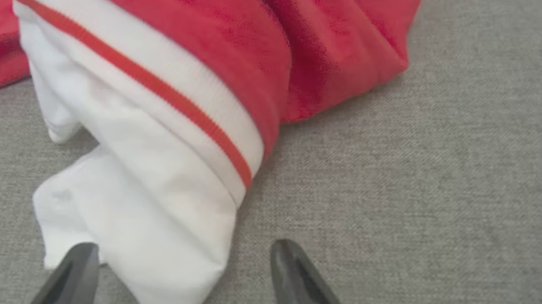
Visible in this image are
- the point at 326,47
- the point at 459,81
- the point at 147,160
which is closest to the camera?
the point at 147,160

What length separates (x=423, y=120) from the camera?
156mm

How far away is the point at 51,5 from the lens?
114 mm

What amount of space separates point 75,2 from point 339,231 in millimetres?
94

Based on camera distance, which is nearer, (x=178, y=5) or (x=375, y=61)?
(x=178, y=5)

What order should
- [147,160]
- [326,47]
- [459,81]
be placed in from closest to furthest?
[147,160], [326,47], [459,81]

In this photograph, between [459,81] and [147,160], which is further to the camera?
[459,81]

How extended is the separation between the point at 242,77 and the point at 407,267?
0.066m

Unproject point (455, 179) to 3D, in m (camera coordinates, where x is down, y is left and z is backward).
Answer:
(0.009, -0.054, -0.137)

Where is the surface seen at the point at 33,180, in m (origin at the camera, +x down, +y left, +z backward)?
(0.009, 0.087, -0.149)

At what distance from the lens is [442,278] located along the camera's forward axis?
0.115 m

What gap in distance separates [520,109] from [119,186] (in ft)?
0.428

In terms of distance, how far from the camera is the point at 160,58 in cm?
11.2

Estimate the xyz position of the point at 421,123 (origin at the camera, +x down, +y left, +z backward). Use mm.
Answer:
(-8, -49, -155)

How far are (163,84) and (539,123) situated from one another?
0.118 metres

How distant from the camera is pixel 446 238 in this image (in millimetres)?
124

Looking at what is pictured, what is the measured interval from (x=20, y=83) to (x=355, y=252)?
0.554 feet

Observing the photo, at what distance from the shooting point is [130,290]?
0.112 m

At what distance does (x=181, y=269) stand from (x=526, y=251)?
9.1cm

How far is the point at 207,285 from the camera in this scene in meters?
0.110

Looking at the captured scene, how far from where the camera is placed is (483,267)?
117mm

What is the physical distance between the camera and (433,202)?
132 millimetres

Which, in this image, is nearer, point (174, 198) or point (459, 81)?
point (174, 198)
